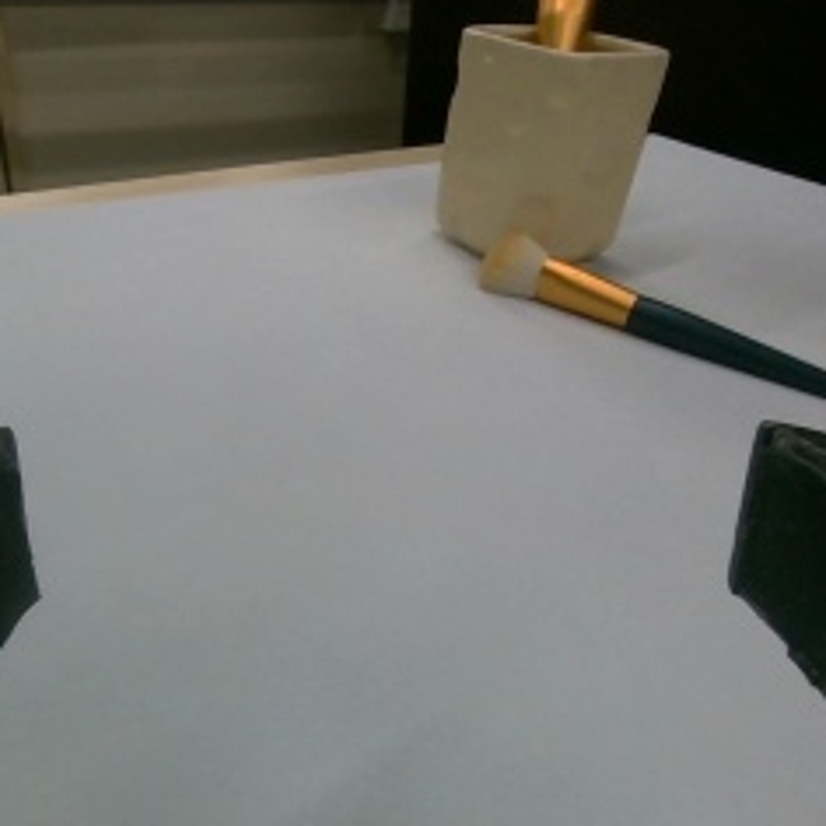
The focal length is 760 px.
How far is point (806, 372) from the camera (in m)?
0.316
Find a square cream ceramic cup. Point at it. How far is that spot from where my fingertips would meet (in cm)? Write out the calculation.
Where the fingertips would meet: pixel (370, 457), depth ≈ 11.4 cm
Square cream ceramic cup: pixel (554, 106), depth ≈ 35.1 cm
Ahead = object depth − fingertip depth = 35.1 − 11.4 = 23.7 cm
Right of the fingertips ≈ 10.6 cm
Down from the fingertips ≈ -14.7 cm
Straight-line distance = √(ahead² + right² + down²) = √(23.7² + 10.6² + (-14.7)²) = 29.8 cm
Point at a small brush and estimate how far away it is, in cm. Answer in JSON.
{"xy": [523, 274], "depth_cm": 37.0}
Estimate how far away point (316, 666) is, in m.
0.188
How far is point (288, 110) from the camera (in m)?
1.732
